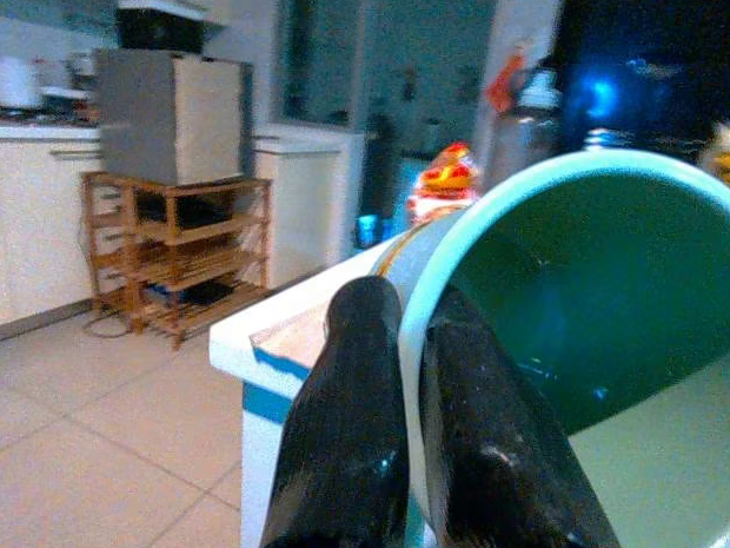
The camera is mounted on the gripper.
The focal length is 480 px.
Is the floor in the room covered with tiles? Yes, it is.
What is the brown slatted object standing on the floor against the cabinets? It is a wooden shelving rack.
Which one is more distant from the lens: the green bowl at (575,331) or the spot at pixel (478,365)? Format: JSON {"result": "green bowl at (575,331)"}
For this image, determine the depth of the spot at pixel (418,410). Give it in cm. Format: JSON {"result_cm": 7.7}
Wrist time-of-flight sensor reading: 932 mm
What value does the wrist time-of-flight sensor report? 932 mm
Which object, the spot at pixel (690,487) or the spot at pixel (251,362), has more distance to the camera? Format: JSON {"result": "spot at pixel (251,362)"}
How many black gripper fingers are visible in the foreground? Two black gripper fingers are visible.
